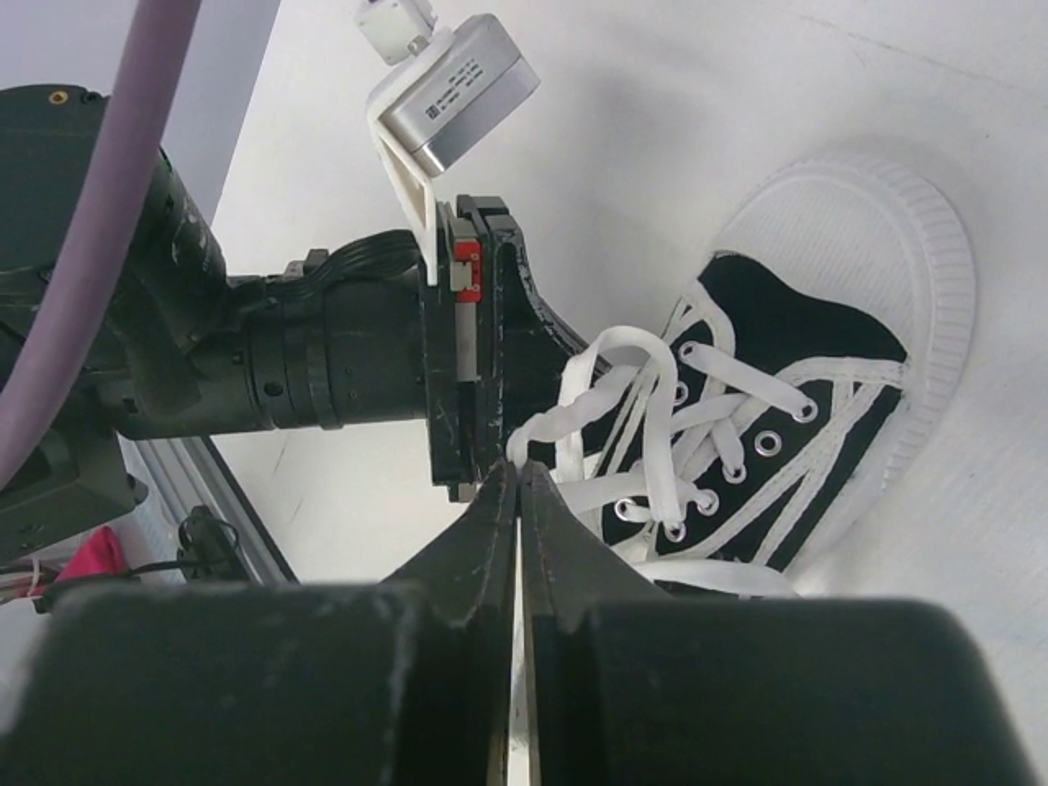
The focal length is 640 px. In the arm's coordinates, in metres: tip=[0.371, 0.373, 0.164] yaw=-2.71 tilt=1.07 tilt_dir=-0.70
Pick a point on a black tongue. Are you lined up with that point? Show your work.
Black tongue: pixel (783, 326)
Spot straight below the gripper: (746, 451)
Offset right in the picture ~ 0.029 m
Offset up in the picture ~ 0.045 m
Picture right, in the arm's axes = (cos(yaw), sin(yaw)) = (cos(-2.71), sin(-2.71)) = (-0.908, -0.418)
Picture up, in the arm's axes = (-sin(yaw), cos(yaw)) = (0.418, -0.908)
Move = offset right * picture right + offset up * picture up = 0.029 * (-0.908, -0.418) + 0.045 * (0.418, -0.908) = (-0.008, -0.053) m
New position = tip + move = (0.371, 0.373) + (-0.008, -0.053) = (0.363, 0.320) m
Length of the move = sqrt((-0.008)**2 + (-0.053)**2) = 0.054 m
Lined up (within 0.02 m)? 0.054 >= 0.02, so no
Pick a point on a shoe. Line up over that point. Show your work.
Shoe: pixel (798, 377)
Spot straight below the gripper: (746, 451)
Offset right in the picture ~ 0.034 m
Offset up in the picture ~ 0.027 m
Picture right, in the arm's axes = (cos(yaw), sin(yaw)) = (cos(-2.71), sin(-2.71)) = (-0.908, -0.418)
Picture up, in the arm's axes = (-sin(yaw), cos(yaw)) = (0.418, -0.908)
Move = offset right * picture right + offset up * picture up = 0.034 * (-0.908, -0.418) + 0.027 * (0.418, -0.908) = (-0.020, -0.039) m
New position = tip + move = (0.371, 0.373) + (-0.020, -0.039) = (0.351, 0.334) m
Length of the move = sqrt((-0.020)**2 + (-0.039)**2) = 0.044 m
Lined up already (within 0.02 m)? 0.044 >= 0.02, so no
